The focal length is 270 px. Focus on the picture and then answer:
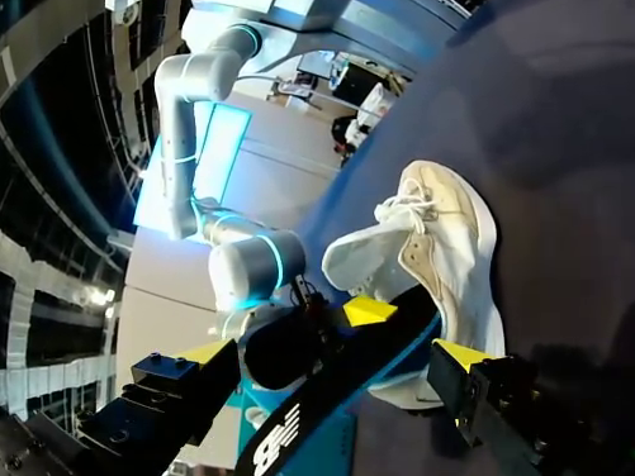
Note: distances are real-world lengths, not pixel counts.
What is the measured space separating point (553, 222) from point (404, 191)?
6.36 inches

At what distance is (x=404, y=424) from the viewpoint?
26.3 centimetres

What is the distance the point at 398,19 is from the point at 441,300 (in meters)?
0.795

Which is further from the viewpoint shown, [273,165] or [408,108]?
[273,165]

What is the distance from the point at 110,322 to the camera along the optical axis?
466.9 cm

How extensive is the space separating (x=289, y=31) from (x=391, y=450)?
3.091ft

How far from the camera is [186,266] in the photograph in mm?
2071

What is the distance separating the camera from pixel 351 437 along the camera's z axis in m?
0.342

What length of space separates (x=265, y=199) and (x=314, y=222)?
168.2 cm

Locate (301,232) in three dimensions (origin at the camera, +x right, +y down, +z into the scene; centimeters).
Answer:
(-6.5, -2.2, 104.9)

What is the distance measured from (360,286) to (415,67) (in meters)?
0.836

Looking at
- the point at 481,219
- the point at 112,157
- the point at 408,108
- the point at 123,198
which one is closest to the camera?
the point at 481,219

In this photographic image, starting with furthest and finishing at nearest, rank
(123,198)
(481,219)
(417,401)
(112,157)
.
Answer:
(123,198) → (112,157) → (481,219) → (417,401)

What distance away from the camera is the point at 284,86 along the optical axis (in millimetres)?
2910

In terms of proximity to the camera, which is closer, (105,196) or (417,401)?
(417,401)

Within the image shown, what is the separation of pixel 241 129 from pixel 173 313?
1575mm

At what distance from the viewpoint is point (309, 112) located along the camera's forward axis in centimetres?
301.5

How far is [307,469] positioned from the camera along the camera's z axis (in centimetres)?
29.4

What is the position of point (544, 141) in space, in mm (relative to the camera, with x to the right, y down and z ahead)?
(228, -102, 186)

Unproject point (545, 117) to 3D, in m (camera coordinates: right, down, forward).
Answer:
(0.238, -0.132, 0.184)

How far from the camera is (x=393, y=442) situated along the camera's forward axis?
0.265m

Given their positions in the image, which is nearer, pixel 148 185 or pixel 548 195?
pixel 548 195

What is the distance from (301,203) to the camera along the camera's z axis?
2.618 metres
